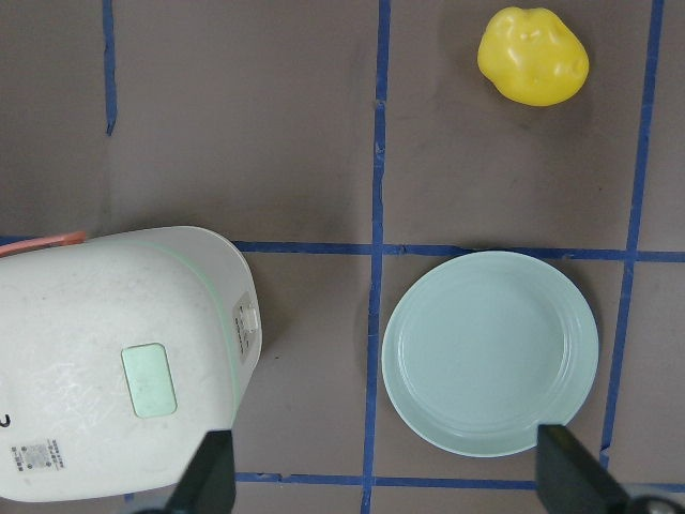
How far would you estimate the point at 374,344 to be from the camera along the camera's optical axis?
488 millimetres

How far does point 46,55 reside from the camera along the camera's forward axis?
45.1 cm

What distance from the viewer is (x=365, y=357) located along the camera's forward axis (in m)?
0.490

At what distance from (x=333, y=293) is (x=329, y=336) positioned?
0.043 meters

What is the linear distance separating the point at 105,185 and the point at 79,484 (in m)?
0.268

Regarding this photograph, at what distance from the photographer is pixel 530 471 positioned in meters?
0.507

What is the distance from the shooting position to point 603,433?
0.499 metres

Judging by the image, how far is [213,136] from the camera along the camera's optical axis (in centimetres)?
45.9

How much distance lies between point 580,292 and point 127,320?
384mm

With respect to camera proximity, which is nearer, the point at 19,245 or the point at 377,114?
the point at 19,245

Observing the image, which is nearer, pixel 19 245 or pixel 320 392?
pixel 19 245

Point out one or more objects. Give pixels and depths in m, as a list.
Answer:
- small latch (247, 322): 0.400 m

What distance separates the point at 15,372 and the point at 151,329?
0.283ft

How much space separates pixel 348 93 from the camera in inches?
17.78

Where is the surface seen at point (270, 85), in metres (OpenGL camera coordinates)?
(-0.068, 0.156, -0.451)

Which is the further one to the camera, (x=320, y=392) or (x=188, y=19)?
(x=320, y=392)

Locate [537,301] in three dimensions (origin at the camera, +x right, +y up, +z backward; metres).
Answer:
(0.182, -0.042, -0.470)

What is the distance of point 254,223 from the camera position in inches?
18.52
